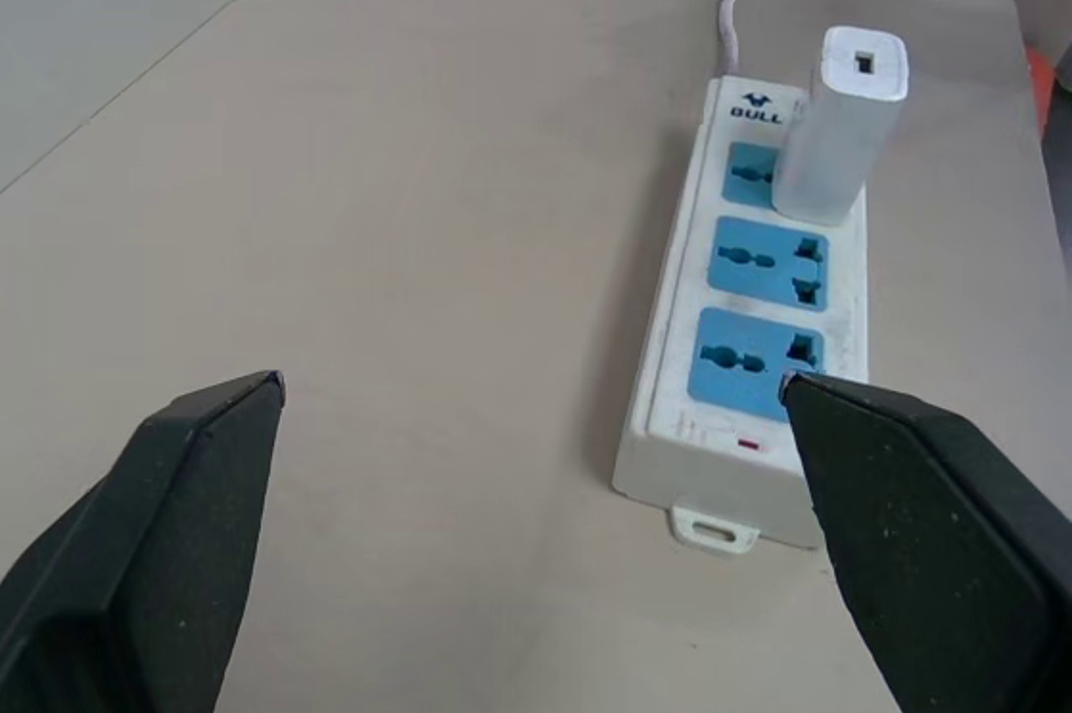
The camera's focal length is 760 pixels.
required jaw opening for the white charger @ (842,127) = 2.4 centimeters
